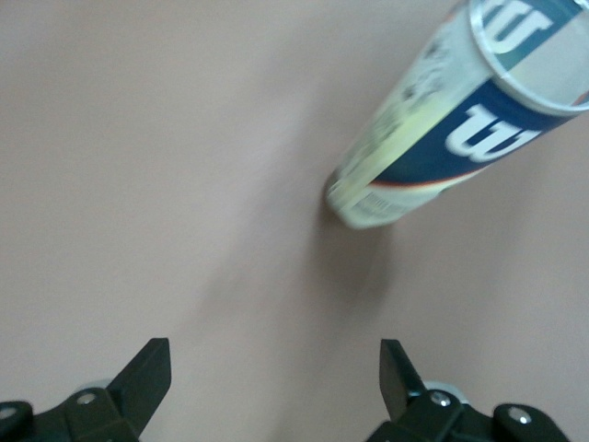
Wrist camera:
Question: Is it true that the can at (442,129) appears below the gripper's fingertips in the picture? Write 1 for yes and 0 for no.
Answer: 0

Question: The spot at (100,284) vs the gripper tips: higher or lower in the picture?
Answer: higher

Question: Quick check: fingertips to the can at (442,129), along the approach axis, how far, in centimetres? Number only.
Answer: 3.9

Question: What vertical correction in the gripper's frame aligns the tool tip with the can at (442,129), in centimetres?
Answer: up by 11.1

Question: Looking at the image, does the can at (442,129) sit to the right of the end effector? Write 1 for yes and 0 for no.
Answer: 1

